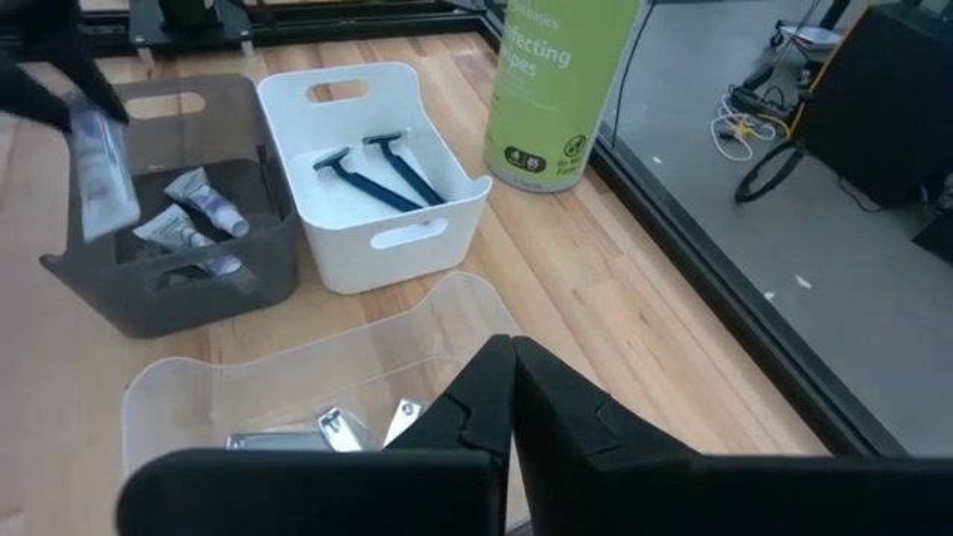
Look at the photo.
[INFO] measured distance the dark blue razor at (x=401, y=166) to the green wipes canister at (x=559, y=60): 0.171m
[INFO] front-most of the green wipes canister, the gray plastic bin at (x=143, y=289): The gray plastic bin
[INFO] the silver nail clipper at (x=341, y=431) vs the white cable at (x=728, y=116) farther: The white cable
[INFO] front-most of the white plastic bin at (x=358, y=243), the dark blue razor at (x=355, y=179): The white plastic bin
